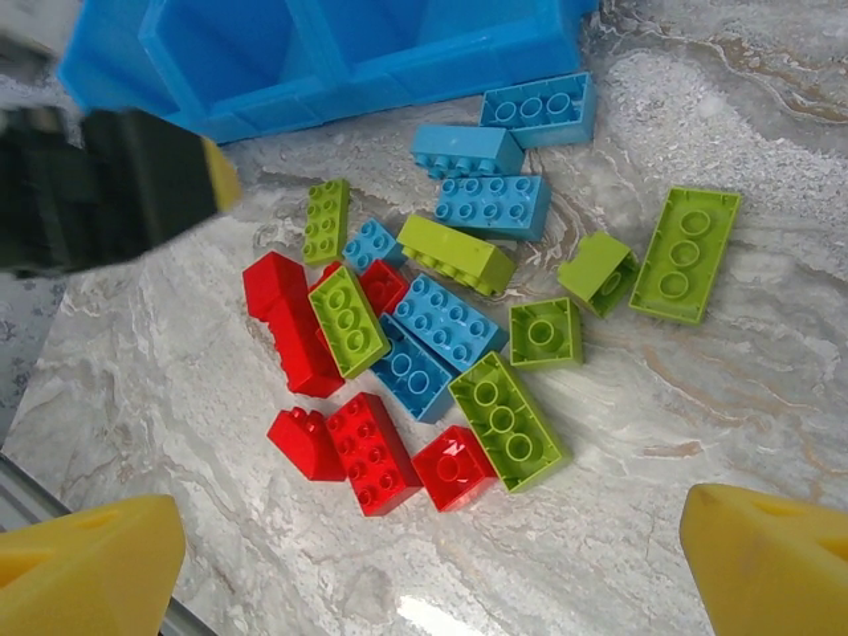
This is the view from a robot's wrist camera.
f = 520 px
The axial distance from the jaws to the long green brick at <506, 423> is 15cm.
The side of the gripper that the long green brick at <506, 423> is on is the right.
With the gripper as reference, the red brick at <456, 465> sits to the right.
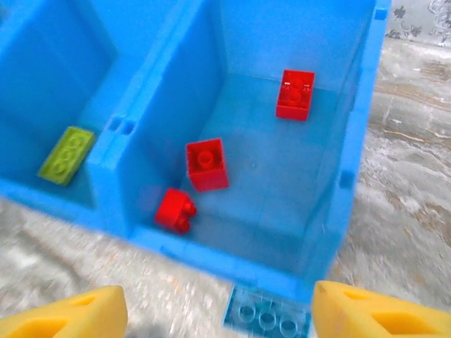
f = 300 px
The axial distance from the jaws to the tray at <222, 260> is 10cm.
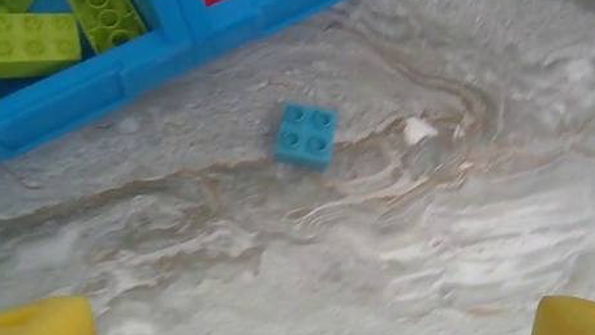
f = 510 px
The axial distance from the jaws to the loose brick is 20cm.
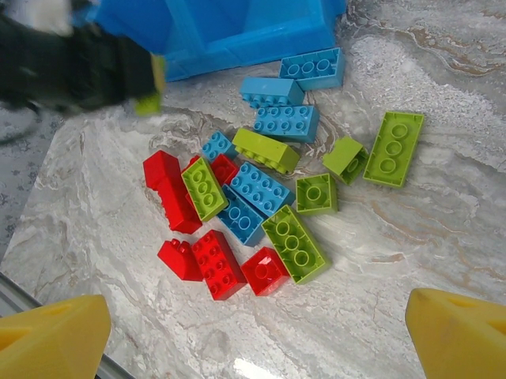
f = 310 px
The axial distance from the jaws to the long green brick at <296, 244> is 16cm.
